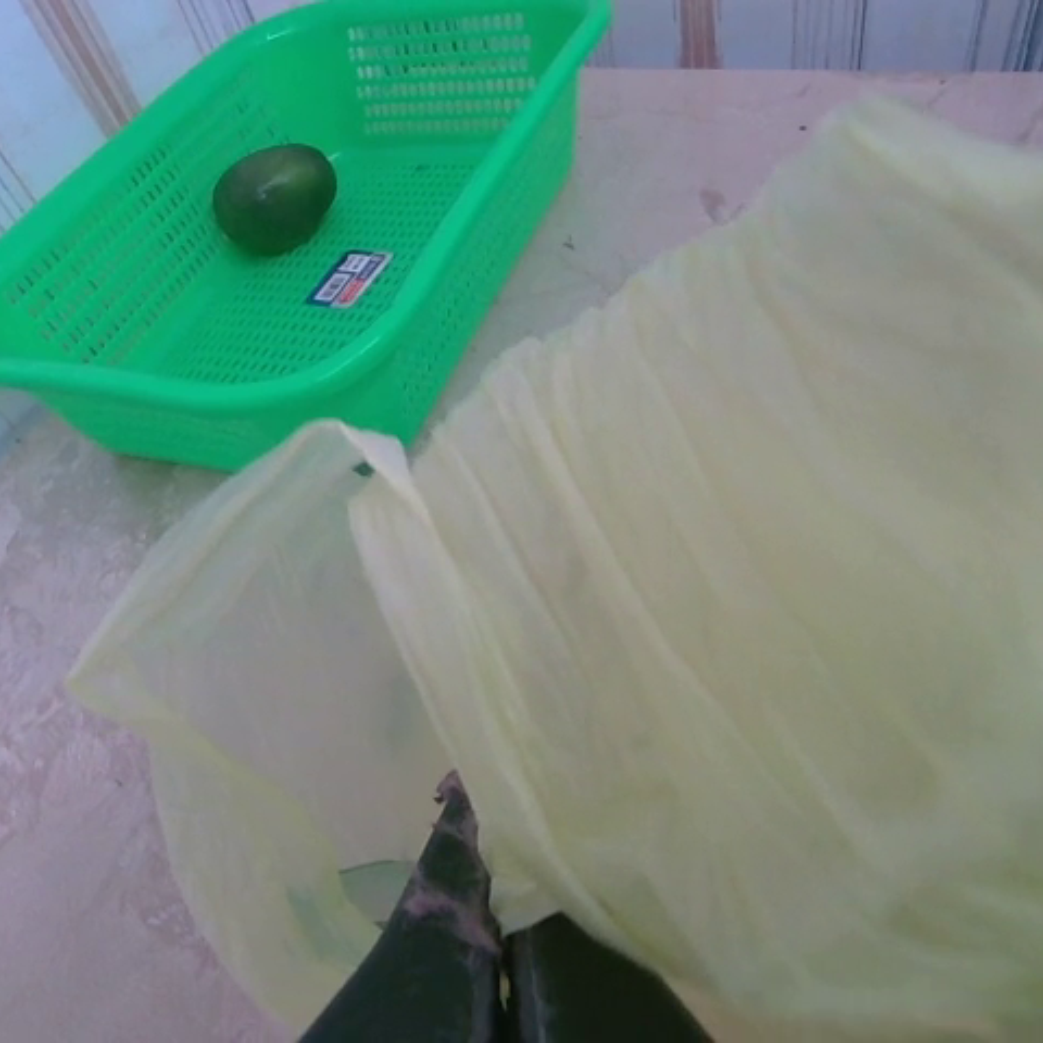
width of the dark green fruit at <272, 196>, in mm?
79 mm
depth from camera for the dark green fruit at <272, 196>
Measure in mm.
516 mm
Who's farther from the camera here, the plastic bag at <679, 663> or the green basket?
the green basket
